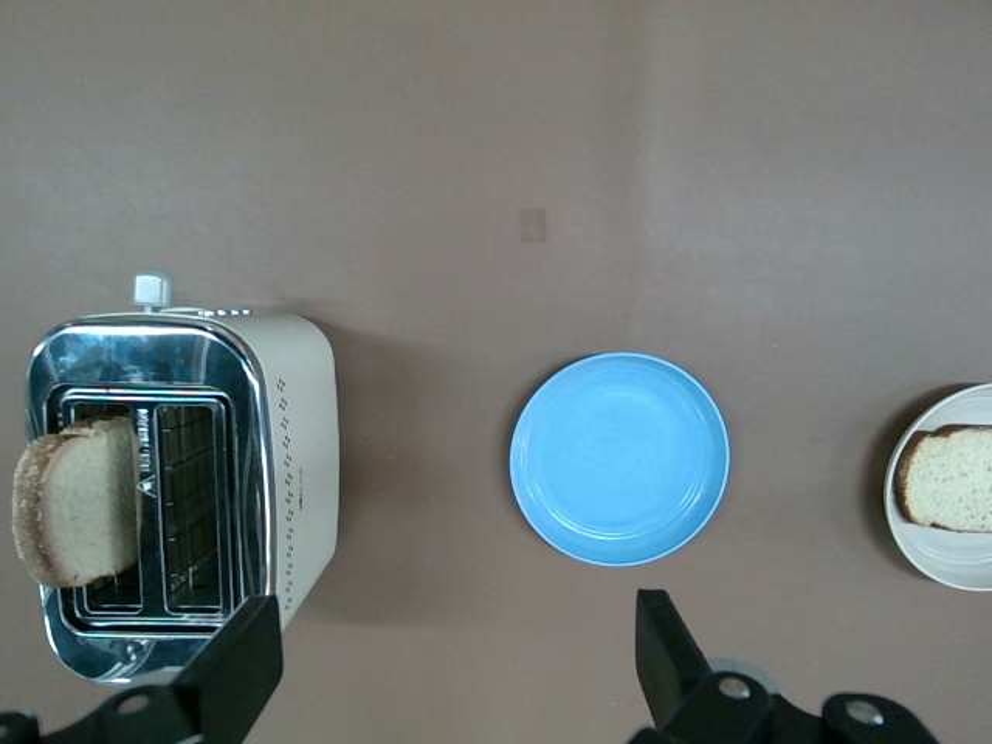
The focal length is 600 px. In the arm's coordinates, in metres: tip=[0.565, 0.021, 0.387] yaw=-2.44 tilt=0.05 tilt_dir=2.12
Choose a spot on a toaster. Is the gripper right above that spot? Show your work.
Toaster: at (225, 391)
Where the gripper would land: (493, 387)
Gap right in the picture: about -0.163 m
Gap up in the picture: about 0.027 m
Picture right, in the arm's axes = (cos(yaw), sin(yaw)) = (cos(-2.44), sin(-2.44)) = (-0.764, -0.645)
Picture up, in the arm's axes = (-sin(yaw), cos(yaw)) = (0.645, -0.764)
Move = gap right * picture right + gap up * picture up = -0.163 * (-0.764, -0.645) + 0.027 * (0.645, -0.764) = (0.142, 0.085) m
Goal = tip + move = (0.565, 0.021) + (0.142, 0.085) = (0.707, 0.106) m
Length of the move = sqrt(0.142^2 + 0.085^2) = 0.165 m
Lined up (within 0.02 m)? 0.165 >= 0.02, so no
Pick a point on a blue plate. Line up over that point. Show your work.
Blue plate: at (622, 445)
Where the gripper would land: (493, 387)
Gap right in the picture: about 0.118 m
Gap up in the picture: about -0.056 m
Picture right, in the arm's axes = (cos(yaw), sin(yaw)) = (cos(-2.44), sin(-2.44)) = (-0.764, -0.645)
Picture up, in the arm's axes = (-sin(yaw), cos(yaw)) = (0.645, -0.764)
Move = gap right * picture right + gap up * picture up = 0.118 * (-0.764, -0.645) + (-0.056) * (0.645, -0.764) = (-0.126, -0.033) m
Goal = tip + move = (0.565, 0.021) + (-0.126, -0.033) = (0.439, -0.012) m
Length of the move = sqrt((-0.126)^2 + (-0.033)^2) = 0.130 m
Lined up already (within 0.02 m)? 0.130 >= 0.02, so no
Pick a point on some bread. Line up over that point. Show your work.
Bread: at (78, 473)
Where the gripper would land: (493, 387)
Gap right in the picture: about -0.245 m
Gap up in the picture: about -0.018 m
Picture right, in the arm's axes = (cos(yaw), sin(yaw)) = (cos(-2.44), sin(-2.44)) = (-0.764, -0.645)
Picture up, in the arm's axes = (-sin(yaw), cos(yaw)) = (0.645, -0.764)
Move = gap right * picture right + gap up * picture up = -0.245 * (-0.764, -0.645) + (-0.018) * (0.645, -0.764) = (0.176, 0.172) m
Goal = tip + move = (0.565, 0.021) + (0.176, 0.172) = (0.741, 0.193) m
Length of the move = sqrt(0.176^2 + 0.172^2) = 0.246 m
Lined up already (within 0.02 m)? 0.246 >= 0.02, so no
